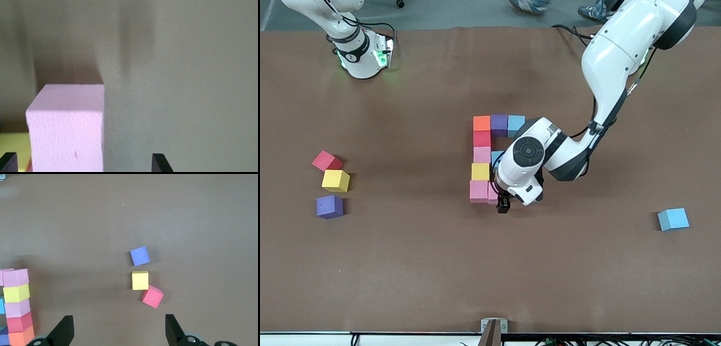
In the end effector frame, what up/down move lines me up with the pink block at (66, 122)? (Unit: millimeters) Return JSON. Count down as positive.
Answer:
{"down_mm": -31}
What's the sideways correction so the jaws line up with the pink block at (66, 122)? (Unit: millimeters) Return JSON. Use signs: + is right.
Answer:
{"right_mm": -13}
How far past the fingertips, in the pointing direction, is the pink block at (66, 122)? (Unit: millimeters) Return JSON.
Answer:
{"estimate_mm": 7}
